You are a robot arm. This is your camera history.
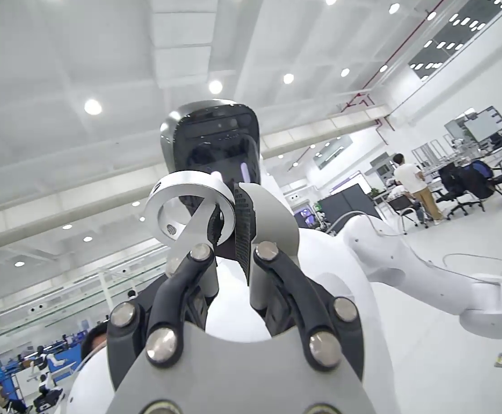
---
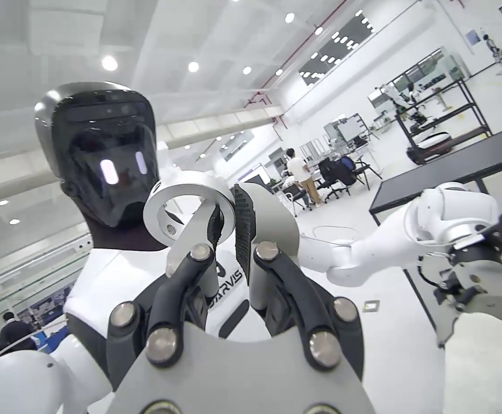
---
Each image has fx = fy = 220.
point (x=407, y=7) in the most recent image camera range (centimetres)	453
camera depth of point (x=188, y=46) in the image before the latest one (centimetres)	328
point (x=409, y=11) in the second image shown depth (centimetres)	455
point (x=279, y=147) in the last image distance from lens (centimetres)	746
